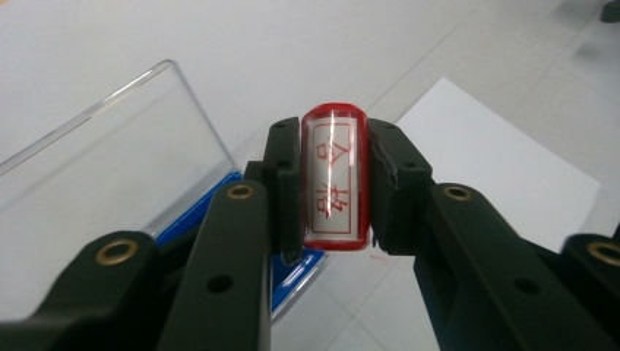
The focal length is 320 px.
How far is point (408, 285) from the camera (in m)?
0.211
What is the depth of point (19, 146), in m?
0.226
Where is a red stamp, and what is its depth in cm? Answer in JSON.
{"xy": [334, 182], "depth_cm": 10.0}
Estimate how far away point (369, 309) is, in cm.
20.3
